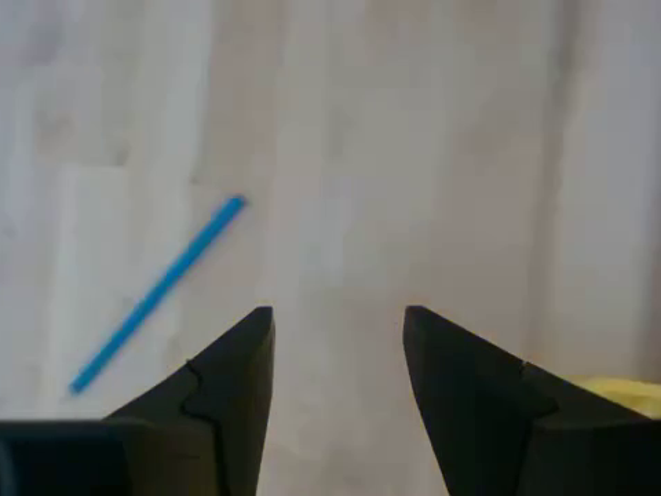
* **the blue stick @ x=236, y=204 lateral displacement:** Left by 0.049 m
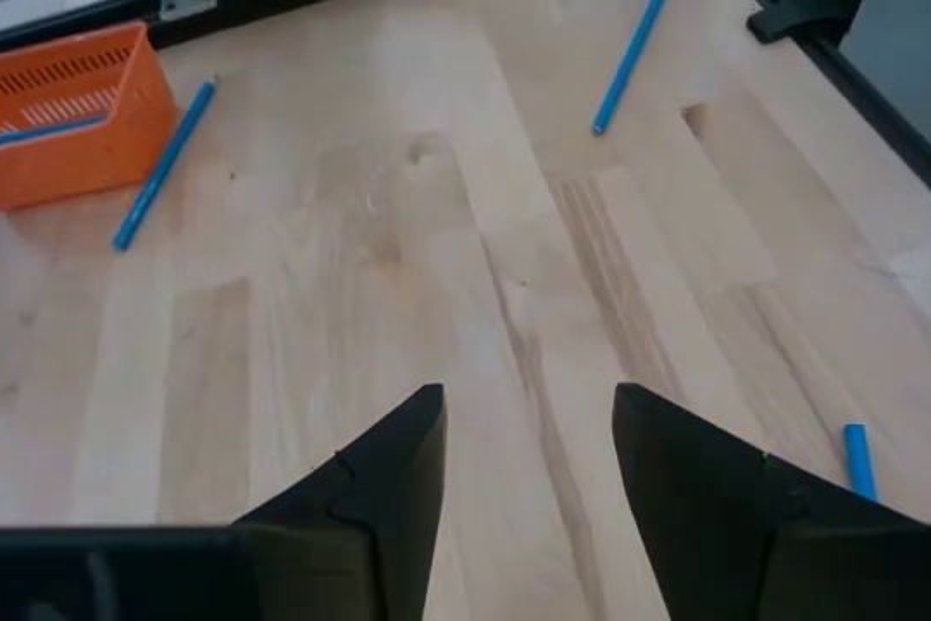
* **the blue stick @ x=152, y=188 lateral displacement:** Left by 0.243 m
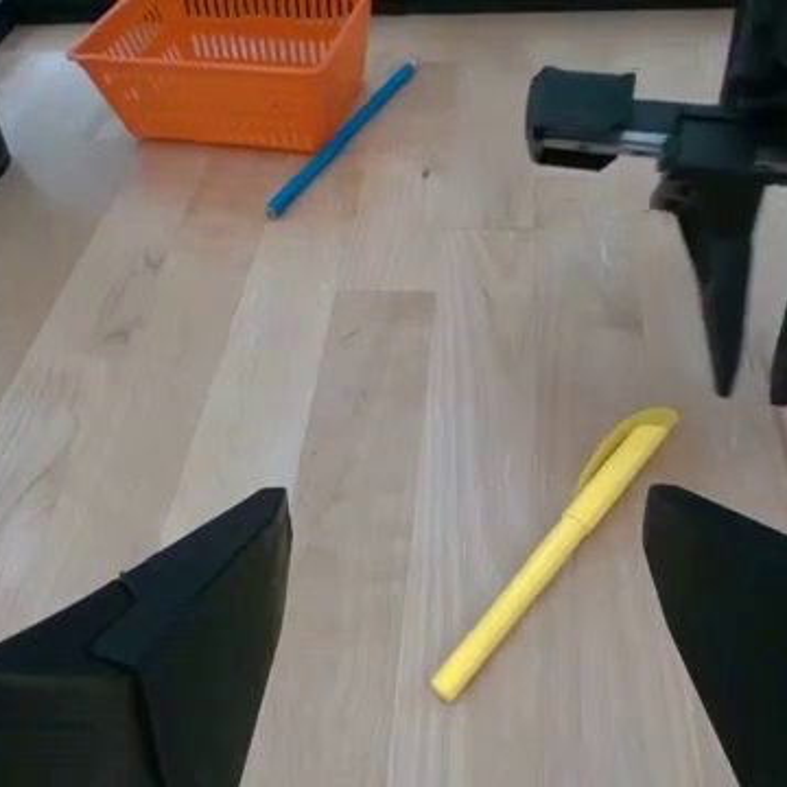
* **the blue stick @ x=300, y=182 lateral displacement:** Left by 0.072 m
